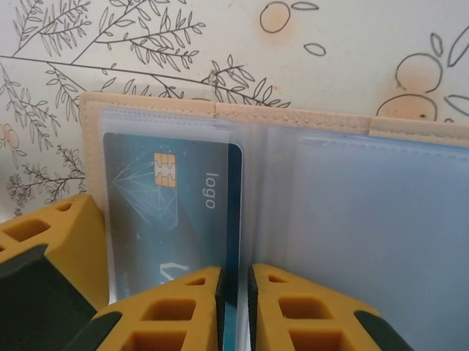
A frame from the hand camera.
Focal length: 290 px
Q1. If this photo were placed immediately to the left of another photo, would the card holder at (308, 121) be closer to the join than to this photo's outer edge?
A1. Yes.

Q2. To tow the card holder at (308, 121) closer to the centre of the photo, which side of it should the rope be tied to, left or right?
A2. Left.

